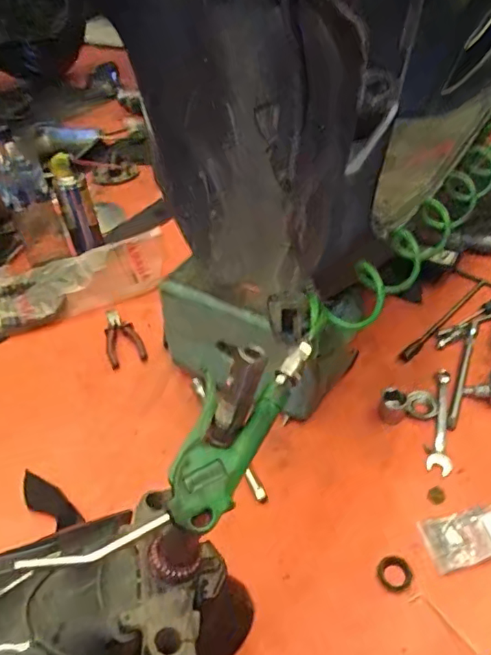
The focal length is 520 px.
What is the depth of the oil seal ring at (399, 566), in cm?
61.7
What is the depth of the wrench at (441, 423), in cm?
79.5
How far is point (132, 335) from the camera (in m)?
0.947
